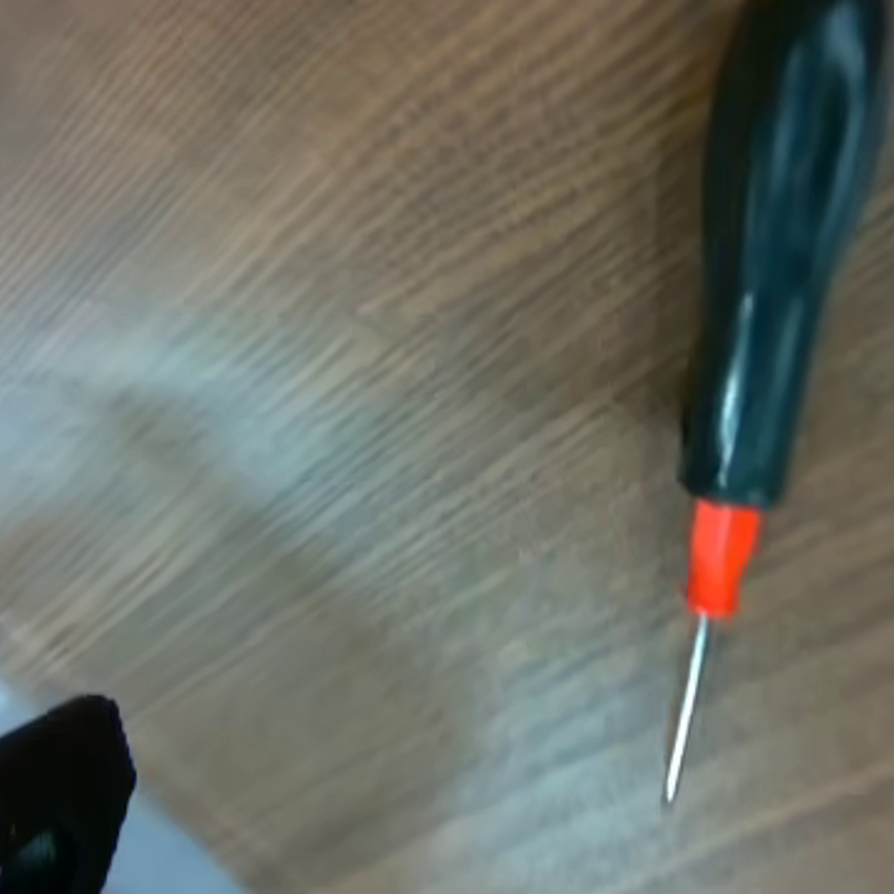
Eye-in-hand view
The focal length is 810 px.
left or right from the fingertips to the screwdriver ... right
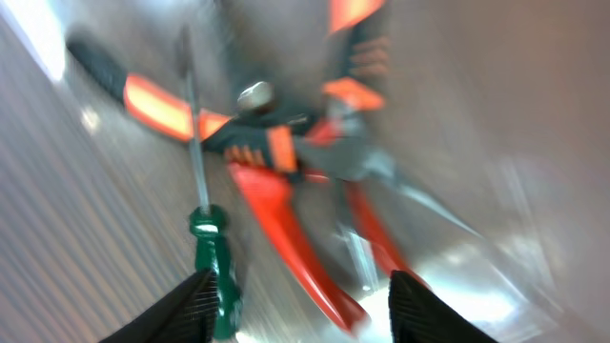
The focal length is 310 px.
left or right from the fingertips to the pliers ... left
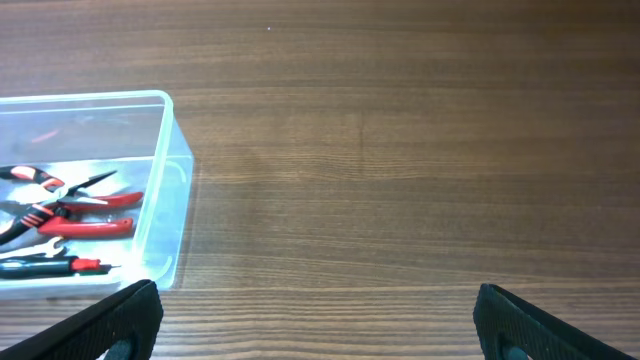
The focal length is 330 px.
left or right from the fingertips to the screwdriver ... left
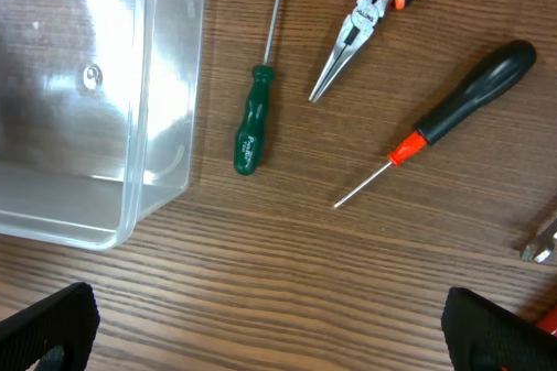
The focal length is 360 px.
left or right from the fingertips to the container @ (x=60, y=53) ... left
